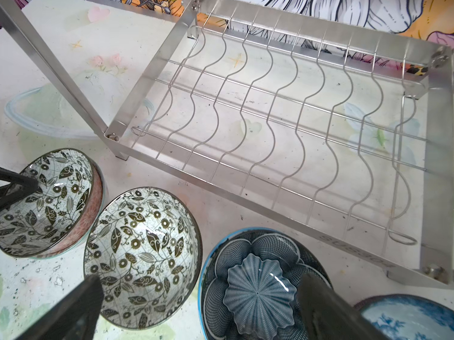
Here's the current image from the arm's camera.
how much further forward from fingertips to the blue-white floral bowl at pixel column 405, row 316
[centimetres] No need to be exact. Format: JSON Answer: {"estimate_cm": 4}
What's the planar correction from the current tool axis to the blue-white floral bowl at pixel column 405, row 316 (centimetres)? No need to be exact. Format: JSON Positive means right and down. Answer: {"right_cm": 18, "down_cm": 10}
